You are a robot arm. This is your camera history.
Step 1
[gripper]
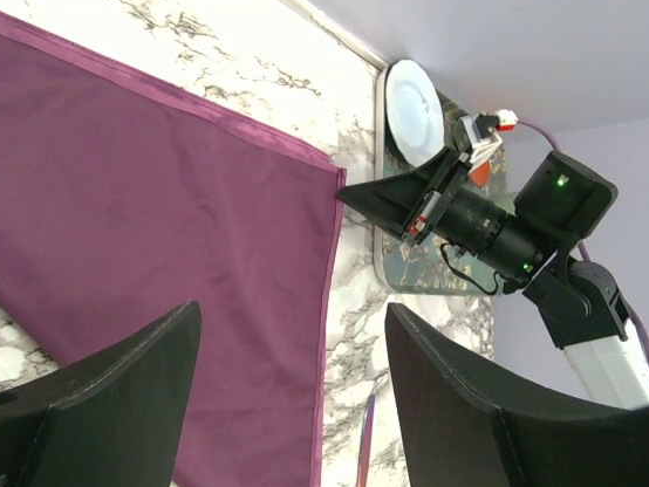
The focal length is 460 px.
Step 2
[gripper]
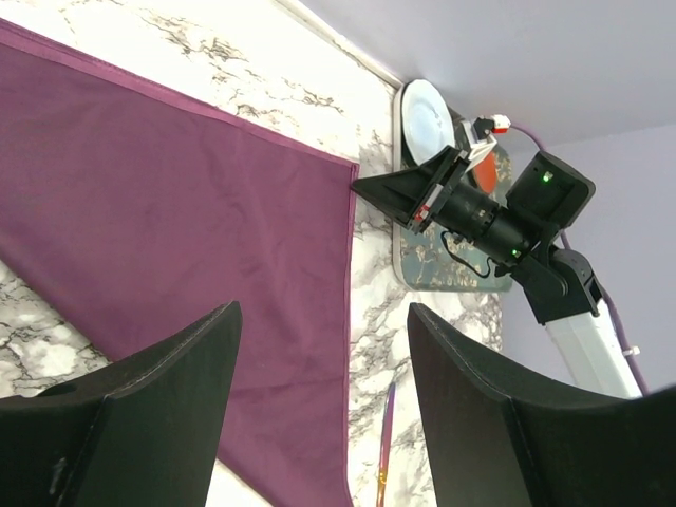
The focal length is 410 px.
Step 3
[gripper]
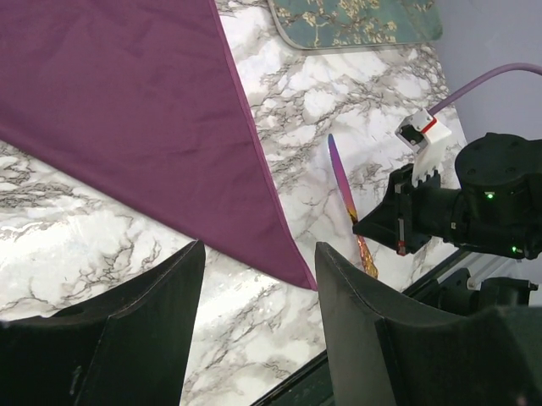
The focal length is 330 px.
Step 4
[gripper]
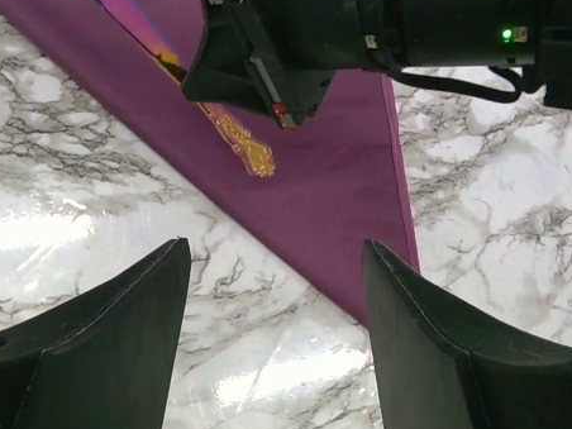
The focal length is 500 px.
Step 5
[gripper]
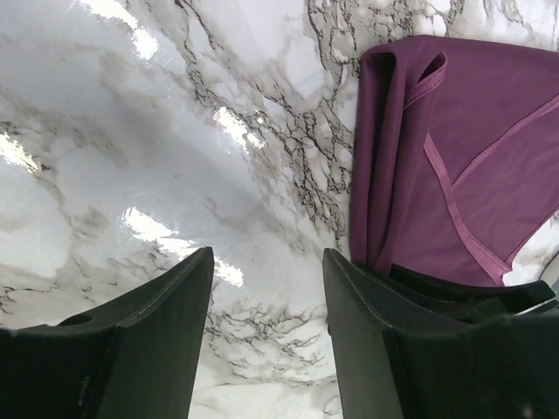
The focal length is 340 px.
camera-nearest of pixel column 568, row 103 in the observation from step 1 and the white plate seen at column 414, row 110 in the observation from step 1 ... the white plate seen at column 414, row 110 in the observation from step 1
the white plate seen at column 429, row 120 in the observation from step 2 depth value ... 0.636 m
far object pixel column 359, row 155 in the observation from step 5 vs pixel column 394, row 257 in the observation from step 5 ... pixel column 394, row 257 in the observation from step 5
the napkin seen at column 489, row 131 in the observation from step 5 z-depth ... 0.283 m
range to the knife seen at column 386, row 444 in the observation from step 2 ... 0.547 m
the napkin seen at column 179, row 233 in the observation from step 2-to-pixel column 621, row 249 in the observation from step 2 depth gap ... 0.436 m
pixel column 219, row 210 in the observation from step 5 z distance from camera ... 0.208 m
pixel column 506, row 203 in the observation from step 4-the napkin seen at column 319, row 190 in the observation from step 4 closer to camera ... the napkin seen at column 319, row 190 in the observation from step 4
